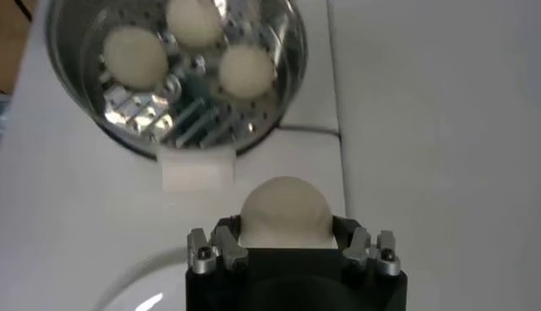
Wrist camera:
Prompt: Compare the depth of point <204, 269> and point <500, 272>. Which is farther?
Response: point <500, 272>

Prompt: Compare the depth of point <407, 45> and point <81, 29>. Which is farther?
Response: point <407, 45>

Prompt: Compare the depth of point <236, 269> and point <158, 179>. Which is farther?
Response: point <158, 179>

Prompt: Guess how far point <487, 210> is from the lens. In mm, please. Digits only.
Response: 550

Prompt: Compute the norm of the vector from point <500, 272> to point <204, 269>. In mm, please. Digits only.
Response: 611

